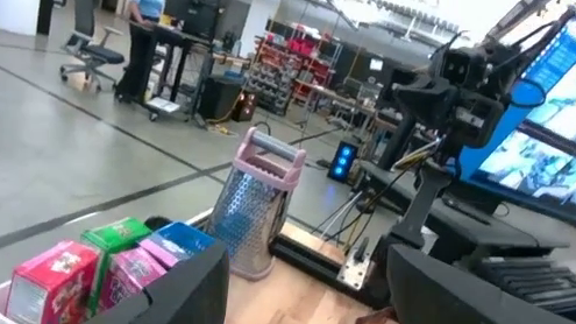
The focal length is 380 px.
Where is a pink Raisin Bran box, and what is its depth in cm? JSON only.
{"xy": [51, 281], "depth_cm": 34.6}
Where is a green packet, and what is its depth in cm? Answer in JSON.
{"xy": [115, 237], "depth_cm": 43.6}
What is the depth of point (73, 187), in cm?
239.8
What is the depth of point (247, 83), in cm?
511.2
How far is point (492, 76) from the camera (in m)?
0.545
